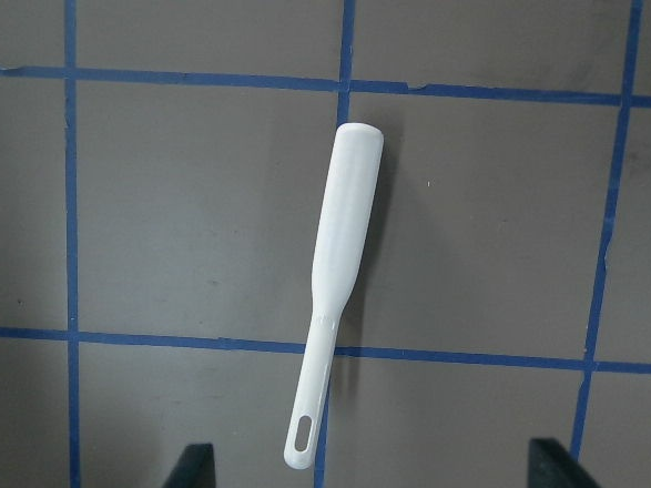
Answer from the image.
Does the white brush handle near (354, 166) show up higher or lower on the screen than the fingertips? Higher.
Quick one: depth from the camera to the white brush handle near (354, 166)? 0.400 m.
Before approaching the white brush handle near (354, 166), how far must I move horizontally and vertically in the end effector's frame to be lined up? Right 0.006 m / up 0.113 m.
